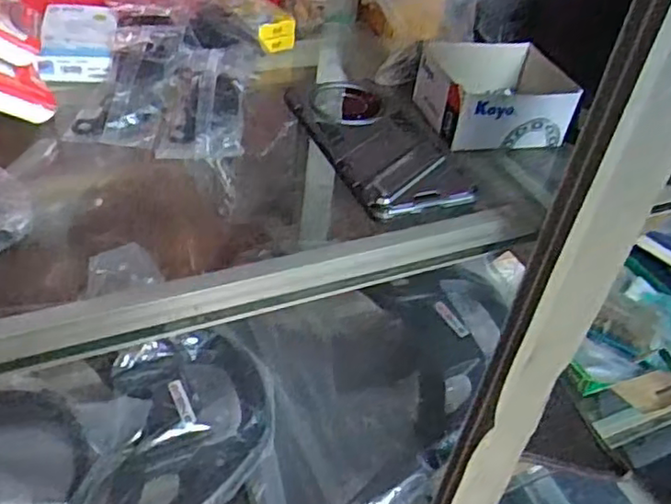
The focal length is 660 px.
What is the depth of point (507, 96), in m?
0.491
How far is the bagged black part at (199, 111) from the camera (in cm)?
47.9
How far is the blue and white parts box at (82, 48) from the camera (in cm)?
52.3
